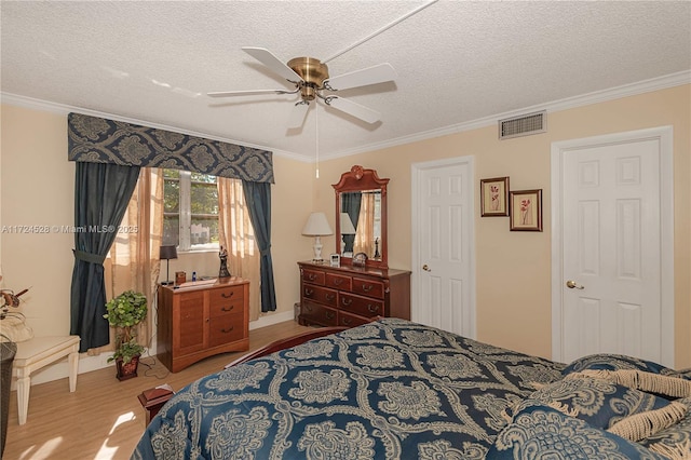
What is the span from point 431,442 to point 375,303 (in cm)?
269

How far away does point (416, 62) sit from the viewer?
2102mm

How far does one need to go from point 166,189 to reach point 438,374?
351 cm

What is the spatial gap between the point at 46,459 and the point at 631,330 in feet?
14.2

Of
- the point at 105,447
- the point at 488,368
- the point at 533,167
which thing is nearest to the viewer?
the point at 488,368

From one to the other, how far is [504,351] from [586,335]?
1.53 m

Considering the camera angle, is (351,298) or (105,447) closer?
(105,447)

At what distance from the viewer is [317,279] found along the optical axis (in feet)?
14.4

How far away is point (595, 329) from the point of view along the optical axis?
8.95 ft

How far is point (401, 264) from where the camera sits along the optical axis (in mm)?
4039

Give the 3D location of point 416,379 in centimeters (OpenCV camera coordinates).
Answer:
(33, 70, 147)

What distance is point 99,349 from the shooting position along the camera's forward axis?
319 cm

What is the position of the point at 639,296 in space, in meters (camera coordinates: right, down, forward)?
(2.37, 0.54, 2.52)

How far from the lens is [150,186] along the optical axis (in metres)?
3.46

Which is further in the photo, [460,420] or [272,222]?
[272,222]

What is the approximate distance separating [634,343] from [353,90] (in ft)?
10.1

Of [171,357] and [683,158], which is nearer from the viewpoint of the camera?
[683,158]

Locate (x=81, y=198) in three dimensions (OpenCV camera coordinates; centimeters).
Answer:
(-256, -31, 303)

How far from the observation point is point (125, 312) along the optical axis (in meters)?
3.00

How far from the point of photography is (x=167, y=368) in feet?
10.6

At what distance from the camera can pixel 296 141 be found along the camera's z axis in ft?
13.6

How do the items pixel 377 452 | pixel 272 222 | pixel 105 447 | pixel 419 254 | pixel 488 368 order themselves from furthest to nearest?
pixel 272 222 → pixel 419 254 → pixel 105 447 → pixel 488 368 → pixel 377 452

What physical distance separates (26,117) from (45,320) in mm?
1857
